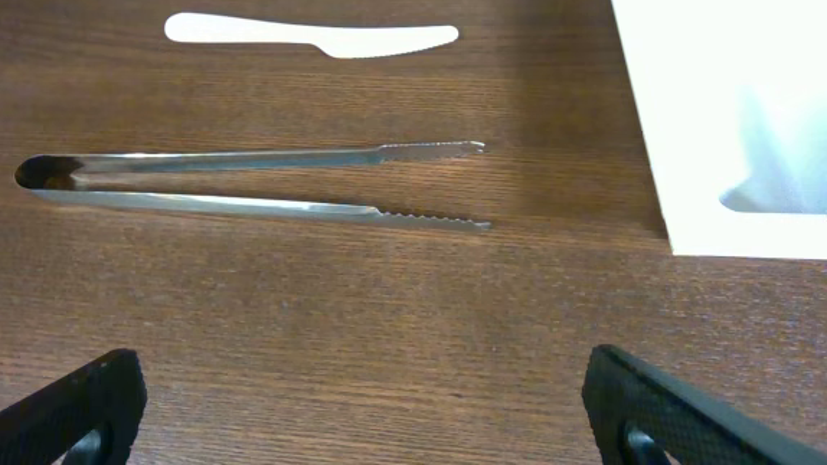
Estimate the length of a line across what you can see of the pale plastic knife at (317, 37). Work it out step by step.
Real span ~ 16.9 cm
Opposite edges: (164, 30), (439, 44)
Span in the image = sqrt((439 - 164)**2 + (44 - 30)**2) = 275 px
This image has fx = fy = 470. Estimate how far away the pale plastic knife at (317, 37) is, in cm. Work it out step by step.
Depth = focal length * real span / span in the image = 470 * 16.9 / 275 = 28.9 cm
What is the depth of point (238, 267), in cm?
21.2
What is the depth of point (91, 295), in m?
0.21
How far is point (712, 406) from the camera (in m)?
0.07
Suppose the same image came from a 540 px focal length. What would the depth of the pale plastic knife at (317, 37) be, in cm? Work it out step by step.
Depth = focal length * real span / span in the image = 540 * 16.9 / 275 = 33.2 cm
